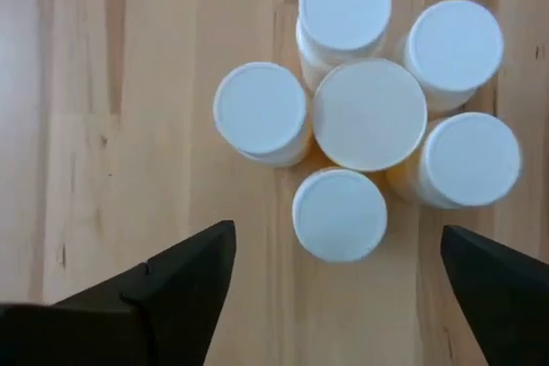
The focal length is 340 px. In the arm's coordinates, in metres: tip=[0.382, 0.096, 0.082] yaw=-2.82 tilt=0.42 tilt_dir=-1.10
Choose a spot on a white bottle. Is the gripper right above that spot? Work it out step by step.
White bottle: at (459, 173)
Going straight down, the gripper lands at: (344, 237)
Gap right in the image ≈ 0.043 m
Gap up in the image ≈ 0.024 m
Image right, in the arm's axes = (cos(yaw), sin(yaw)) = (cos(-2.82), sin(-2.82)) = (-0.949, -0.316)
Image up, in the arm's axes = (-sin(yaw), cos(yaw)) = (0.316, -0.949)
Move = gap right × image right + gap up × image up = 0.043 × (-0.949, -0.316) + 0.024 × (0.316, -0.949) = (-0.033, -0.036) m
New position = tip + move = (0.382, 0.096) + (-0.033, -0.036) = (0.349, 0.060) m
Length of the move = √((-0.033)² + (-0.036)²) = 0.049 m
Lined up (within 0.02 m)? 0.049 ≥ 0.02, so no
